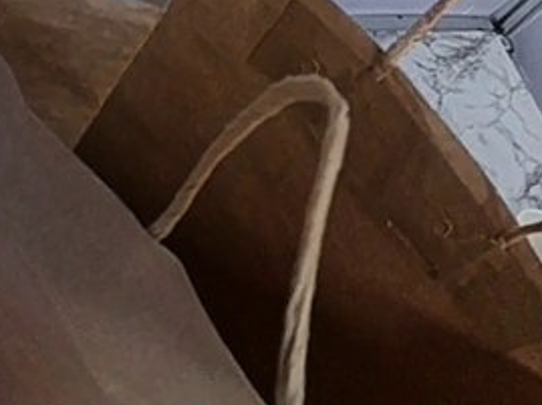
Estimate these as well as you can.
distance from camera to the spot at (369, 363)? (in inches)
11.7

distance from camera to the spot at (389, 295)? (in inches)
10.8

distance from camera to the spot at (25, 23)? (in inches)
7.1

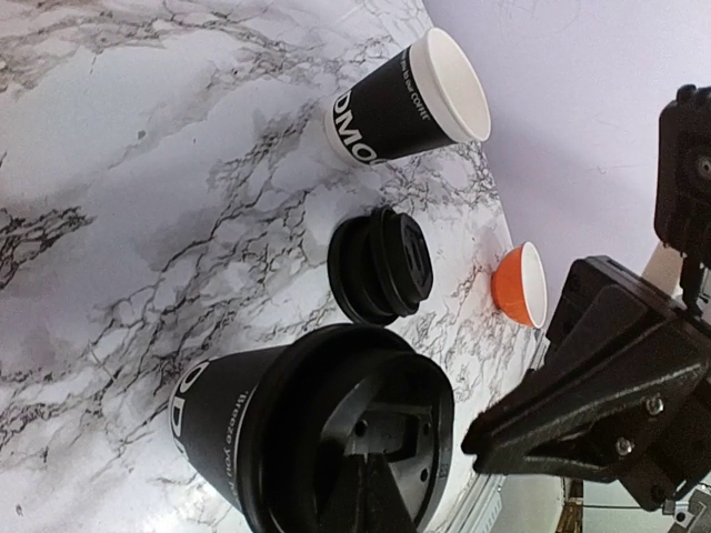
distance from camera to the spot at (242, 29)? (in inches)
9.2

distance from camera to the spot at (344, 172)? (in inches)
11.7

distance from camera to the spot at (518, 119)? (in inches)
22.4

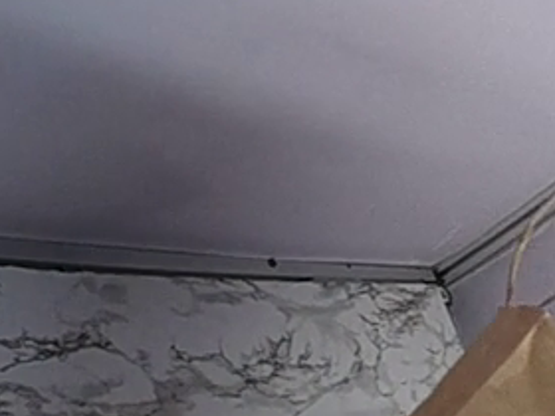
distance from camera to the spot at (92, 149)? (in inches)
19.0

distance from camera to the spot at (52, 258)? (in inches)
21.6

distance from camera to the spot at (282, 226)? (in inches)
27.3

